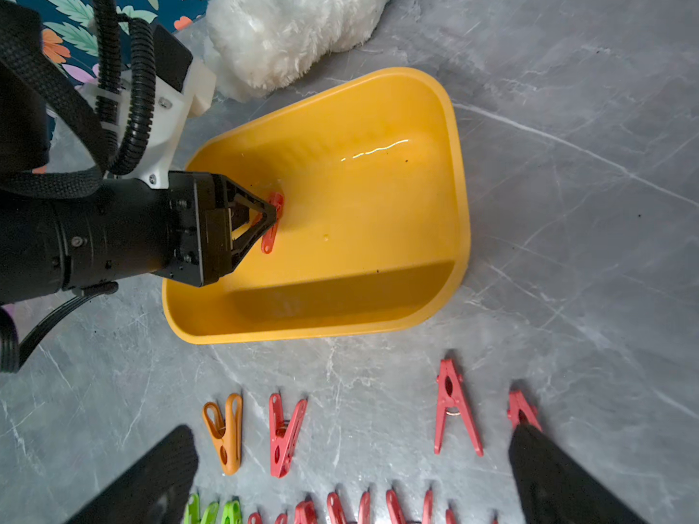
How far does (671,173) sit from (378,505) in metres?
0.273

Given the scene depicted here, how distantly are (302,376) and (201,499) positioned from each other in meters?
0.143

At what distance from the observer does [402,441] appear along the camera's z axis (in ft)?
0.749

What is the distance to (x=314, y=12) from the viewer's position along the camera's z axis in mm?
227

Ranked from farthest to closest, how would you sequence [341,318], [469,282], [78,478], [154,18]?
[154,18] > [78,478] > [341,318] > [469,282]

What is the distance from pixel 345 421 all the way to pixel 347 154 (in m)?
0.206

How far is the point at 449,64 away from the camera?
274 mm

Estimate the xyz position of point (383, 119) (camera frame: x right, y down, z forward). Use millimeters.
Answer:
(26, -104, 252)

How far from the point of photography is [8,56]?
9.7 cm

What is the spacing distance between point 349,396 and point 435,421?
0.065 meters

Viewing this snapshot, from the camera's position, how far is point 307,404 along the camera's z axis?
262 millimetres

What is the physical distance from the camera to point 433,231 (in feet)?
0.805

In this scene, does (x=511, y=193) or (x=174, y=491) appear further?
(x=511, y=193)

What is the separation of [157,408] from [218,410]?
0.086 meters

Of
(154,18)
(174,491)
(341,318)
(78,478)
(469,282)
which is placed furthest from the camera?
(154,18)

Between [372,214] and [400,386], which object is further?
[372,214]

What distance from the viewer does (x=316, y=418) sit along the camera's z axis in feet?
0.843

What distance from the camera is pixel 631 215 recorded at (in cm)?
20.3

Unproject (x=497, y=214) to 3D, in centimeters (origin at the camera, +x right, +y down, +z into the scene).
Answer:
(10.6, -3.2, 23.4)

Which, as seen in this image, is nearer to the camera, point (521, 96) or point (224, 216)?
point (224, 216)

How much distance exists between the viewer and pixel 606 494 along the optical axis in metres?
0.068

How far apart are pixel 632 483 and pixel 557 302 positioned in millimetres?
95

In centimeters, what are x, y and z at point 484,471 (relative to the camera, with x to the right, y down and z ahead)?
(8.5, 12.3, 20.5)
